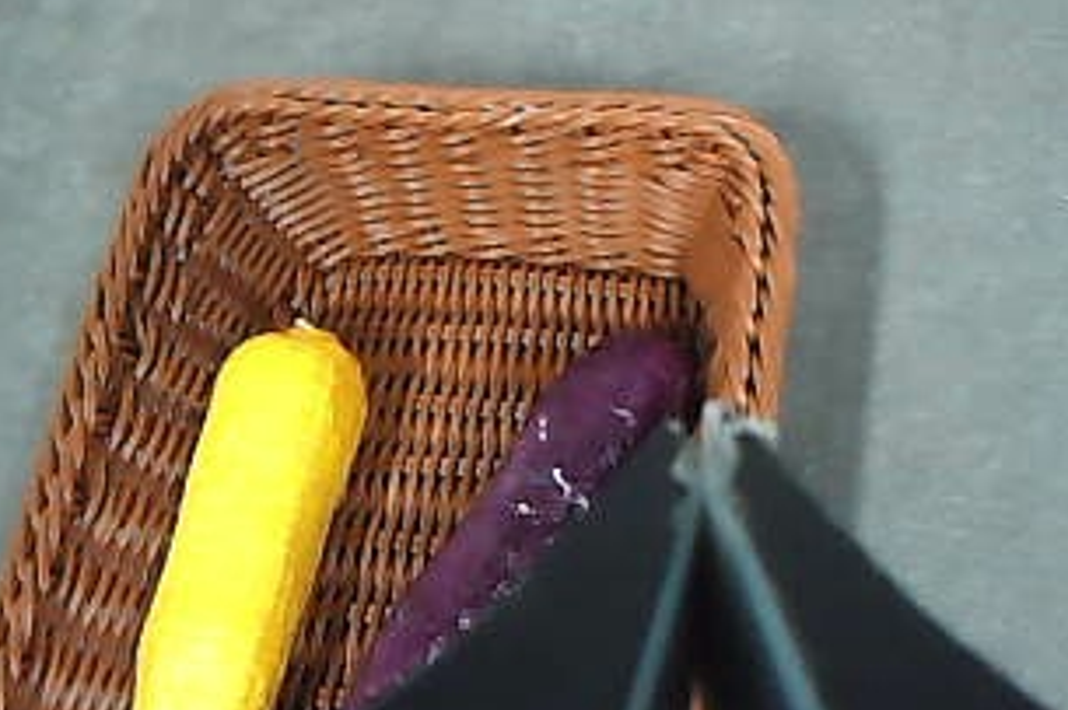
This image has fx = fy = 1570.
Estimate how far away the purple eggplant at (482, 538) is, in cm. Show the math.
Real size ~ 11.8 cm
Endpoints: (362, 663), (678, 335)
Size in the image = sqrt((678 - 362)**2 + (663 - 335)**2) = 455 px
Distance = focal length * real size / size in the image = 1570 * 11.8 / 455 = 40.7 cm
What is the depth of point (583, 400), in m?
0.423
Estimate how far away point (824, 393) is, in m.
0.476
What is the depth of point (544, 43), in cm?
54.6
